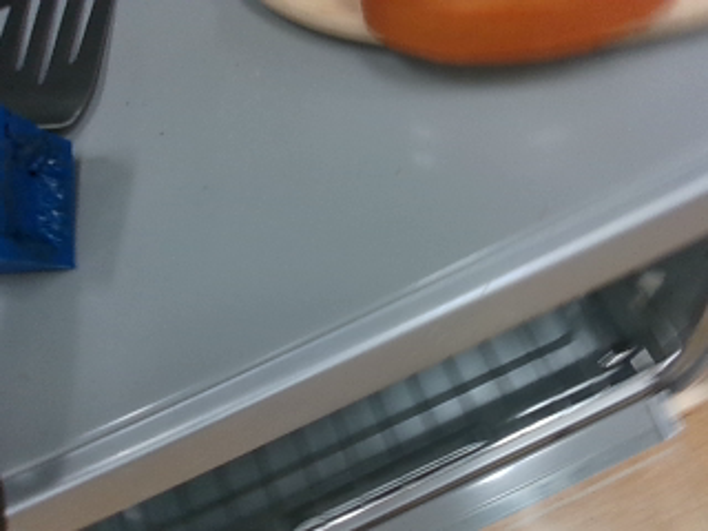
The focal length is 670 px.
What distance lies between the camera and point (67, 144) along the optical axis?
21.0cm

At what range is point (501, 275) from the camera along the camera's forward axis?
194 mm

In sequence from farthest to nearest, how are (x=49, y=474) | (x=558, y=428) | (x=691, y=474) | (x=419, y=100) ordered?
(x=691, y=474) > (x=558, y=428) > (x=419, y=100) > (x=49, y=474)

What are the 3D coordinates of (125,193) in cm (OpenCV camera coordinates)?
(-7.7, -2.3, 21.8)

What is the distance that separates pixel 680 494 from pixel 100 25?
372 mm

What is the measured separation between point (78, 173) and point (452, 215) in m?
0.123

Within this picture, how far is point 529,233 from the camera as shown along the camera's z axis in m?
0.195

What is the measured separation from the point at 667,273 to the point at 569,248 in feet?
0.334

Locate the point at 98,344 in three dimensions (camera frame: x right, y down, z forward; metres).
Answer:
(-0.078, 0.023, 0.200)

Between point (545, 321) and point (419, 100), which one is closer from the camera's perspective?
point (419, 100)

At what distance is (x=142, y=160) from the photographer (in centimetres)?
22.2

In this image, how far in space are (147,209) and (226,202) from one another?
0.085ft

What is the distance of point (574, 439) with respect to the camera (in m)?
0.343

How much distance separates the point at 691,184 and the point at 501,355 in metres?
0.178

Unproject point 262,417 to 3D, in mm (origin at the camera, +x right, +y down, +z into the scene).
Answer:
(-29, 44, 193)

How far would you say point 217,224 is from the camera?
210mm

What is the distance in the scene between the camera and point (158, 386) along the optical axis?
193 mm

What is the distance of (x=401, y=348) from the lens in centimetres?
19.5

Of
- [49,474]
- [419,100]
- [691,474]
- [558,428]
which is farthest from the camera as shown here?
[691,474]

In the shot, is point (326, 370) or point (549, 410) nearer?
point (326, 370)

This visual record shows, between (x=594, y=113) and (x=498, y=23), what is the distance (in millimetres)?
45

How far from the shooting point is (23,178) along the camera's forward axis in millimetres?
191

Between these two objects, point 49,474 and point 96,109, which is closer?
point 49,474
